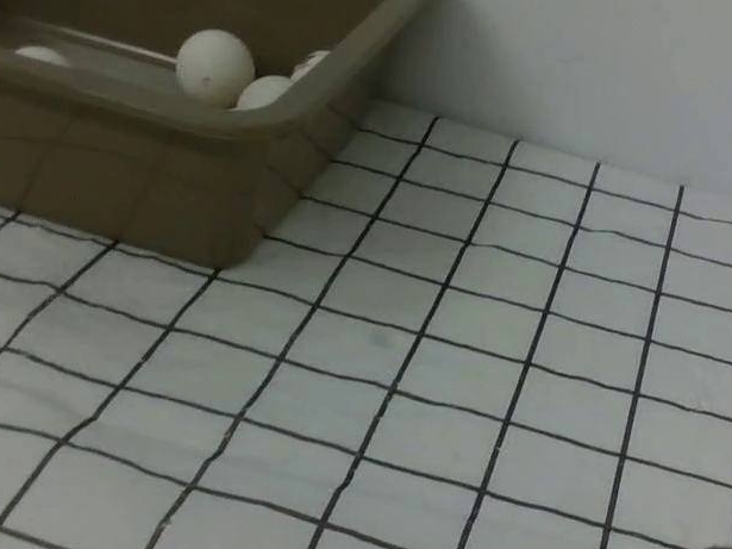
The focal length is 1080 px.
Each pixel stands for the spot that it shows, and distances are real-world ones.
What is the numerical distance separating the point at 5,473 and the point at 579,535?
201 millimetres

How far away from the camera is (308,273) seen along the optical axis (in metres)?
0.498

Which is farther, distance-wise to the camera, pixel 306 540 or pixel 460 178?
pixel 460 178

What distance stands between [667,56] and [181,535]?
0.361 meters

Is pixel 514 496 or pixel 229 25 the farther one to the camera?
pixel 229 25

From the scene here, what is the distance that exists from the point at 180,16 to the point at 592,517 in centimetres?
38.6

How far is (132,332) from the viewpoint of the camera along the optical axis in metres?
0.454

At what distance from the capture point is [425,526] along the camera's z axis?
1.238 feet

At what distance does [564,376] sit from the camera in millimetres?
452

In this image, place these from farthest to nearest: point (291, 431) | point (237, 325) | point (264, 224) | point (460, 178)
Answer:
point (460, 178)
point (264, 224)
point (237, 325)
point (291, 431)

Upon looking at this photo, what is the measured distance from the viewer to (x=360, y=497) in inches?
15.24

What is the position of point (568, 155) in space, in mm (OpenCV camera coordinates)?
(115, -68, 612)

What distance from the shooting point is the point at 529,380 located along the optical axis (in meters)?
0.449

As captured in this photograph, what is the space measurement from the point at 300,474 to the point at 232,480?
0.079 feet

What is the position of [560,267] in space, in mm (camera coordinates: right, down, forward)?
(94, -4, 520)

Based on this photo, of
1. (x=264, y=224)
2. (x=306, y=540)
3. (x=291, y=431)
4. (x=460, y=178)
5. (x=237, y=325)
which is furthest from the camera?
(x=460, y=178)

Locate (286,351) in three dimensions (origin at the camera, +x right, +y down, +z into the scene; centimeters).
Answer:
(-3.3, 3.2, 45.2)

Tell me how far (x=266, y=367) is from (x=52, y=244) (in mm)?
122

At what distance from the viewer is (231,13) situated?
623 mm

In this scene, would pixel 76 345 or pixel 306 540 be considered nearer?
pixel 306 540

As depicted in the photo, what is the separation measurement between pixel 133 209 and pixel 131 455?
12.7 cm

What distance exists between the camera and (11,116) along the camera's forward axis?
46.5 centimetres

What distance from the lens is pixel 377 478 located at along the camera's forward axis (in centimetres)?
39.6
